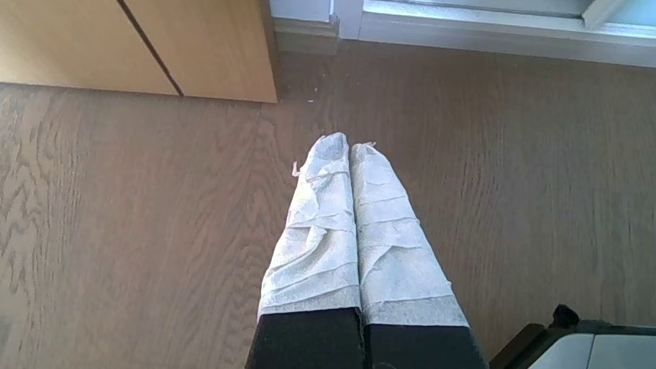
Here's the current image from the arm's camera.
How far away from the viewer does point [122, 261] sit? Roughly is fine.
0.72 m
Q: distance between the wood floor @ [55, 231] and point [122, 261]? Roughly is fine.
0.12 m
What's the z-distance of the wood floor @ [55, 231] from the camera? Roughly is fine.
0.73 m
How far is point [147, 83] from point [180, 111]? Roughly is fine.
0.08 m
Please determine how far apart point [22, 119] and point [488, 338] are. Roughly is fine.
0.84 m
How far does the camera sit from point [488, 338]? Roughly is fine.
0.72 m
Point [147, 83] is how far from the camera? Roughly is fine.
0.73 m
For this image, determine the depth of point [180, 111]. Roughly is fine.
0.79 m
